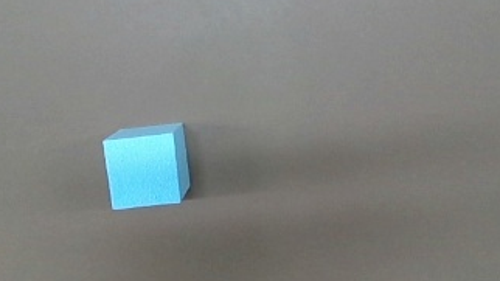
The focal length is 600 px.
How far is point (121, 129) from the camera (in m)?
0.556
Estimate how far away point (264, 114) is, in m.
0.548
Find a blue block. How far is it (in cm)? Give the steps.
Location: (145, 156)
Endpoints: (142, 128), (152, 205)
Size in pixels = sqrt((152 - 142)^2 + (205 - 128)^2) = 78 px
Actual size: about 6.4 cm
Depth = focal length * actual size / size in pixels = 600 * 6.4 / 78 = 49.2 cm
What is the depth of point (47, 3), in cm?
54.5
